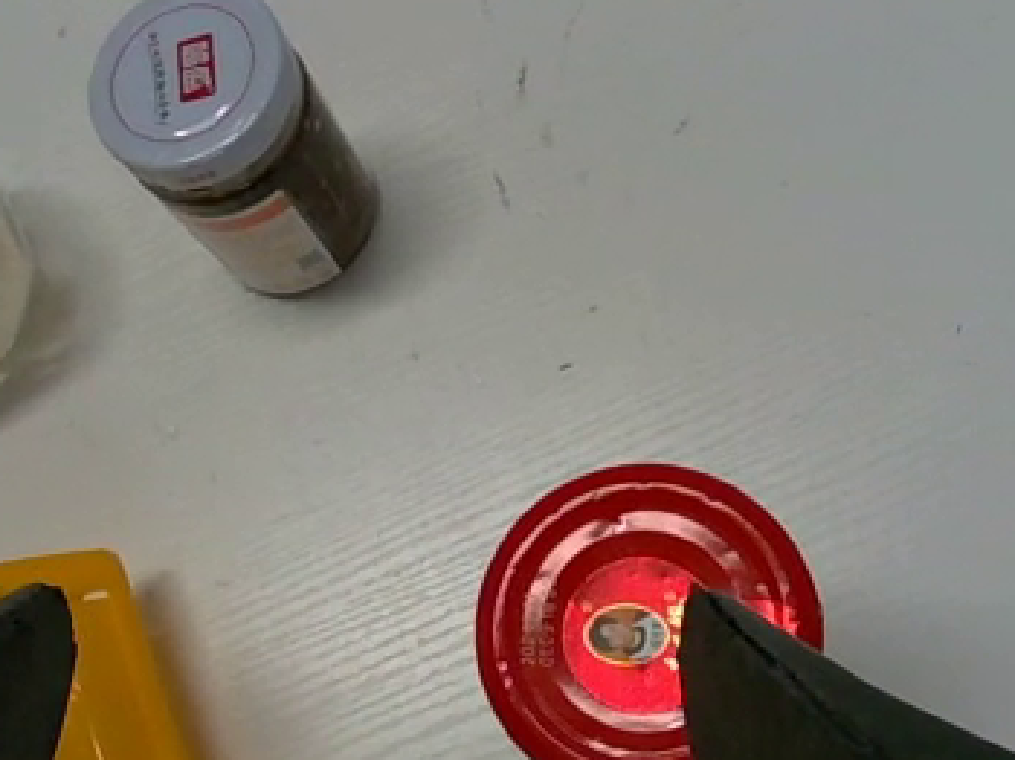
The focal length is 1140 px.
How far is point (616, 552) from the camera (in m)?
0.22
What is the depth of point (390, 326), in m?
0.39
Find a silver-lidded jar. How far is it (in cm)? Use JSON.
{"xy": [210, 108], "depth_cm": 31.8}
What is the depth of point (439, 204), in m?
0.40
